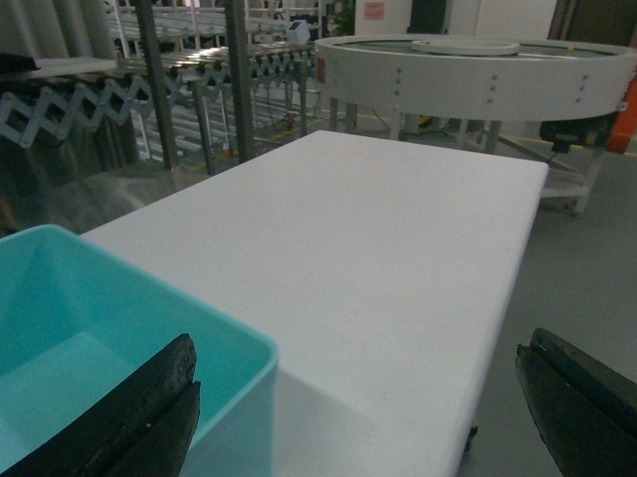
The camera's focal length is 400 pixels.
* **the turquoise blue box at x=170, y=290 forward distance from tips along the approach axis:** 11.0 cm
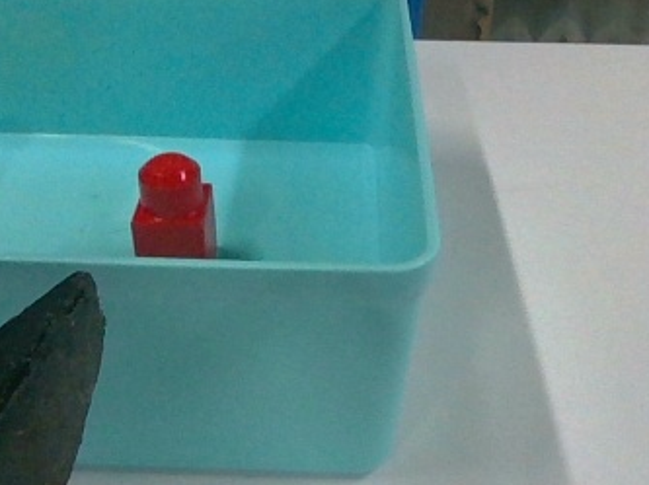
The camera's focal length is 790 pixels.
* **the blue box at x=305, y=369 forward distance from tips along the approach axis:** 8.7 cm
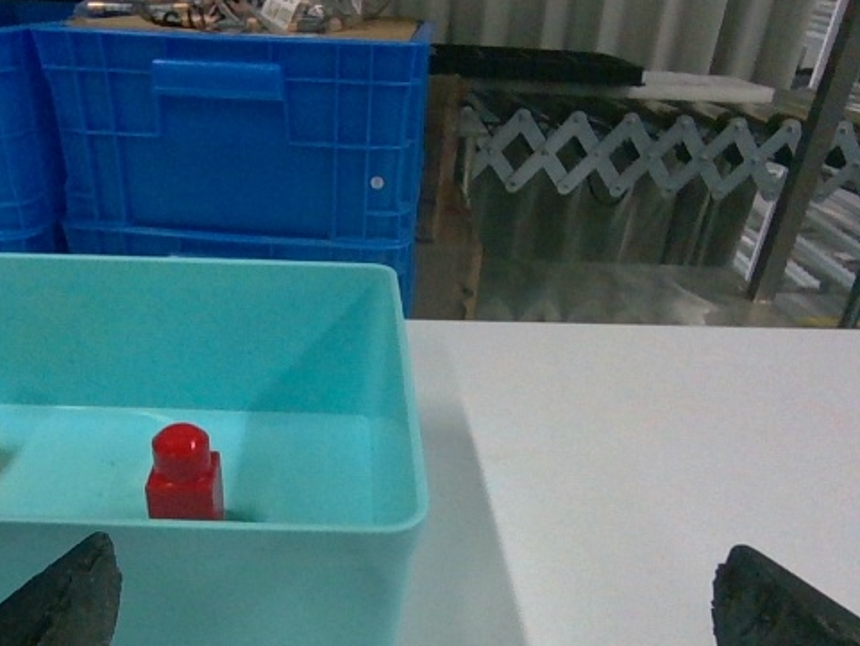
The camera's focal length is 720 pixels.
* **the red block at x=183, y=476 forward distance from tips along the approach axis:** 18.3 cm
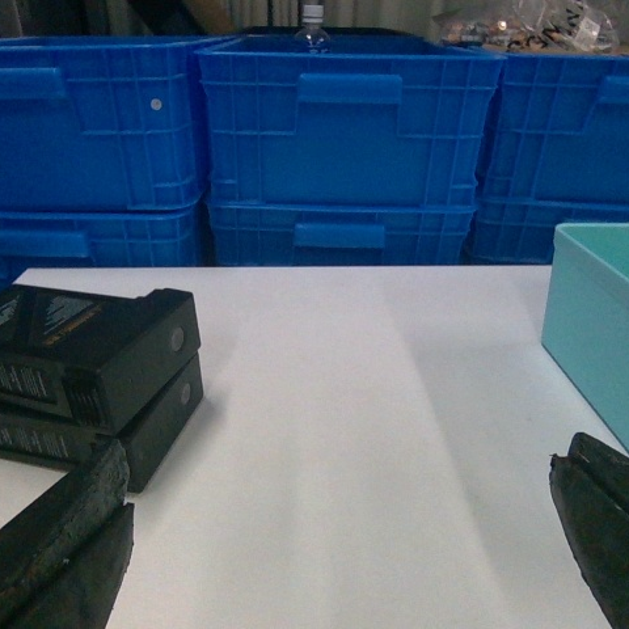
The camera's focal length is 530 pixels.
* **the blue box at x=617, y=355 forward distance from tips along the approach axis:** 20.4 cm
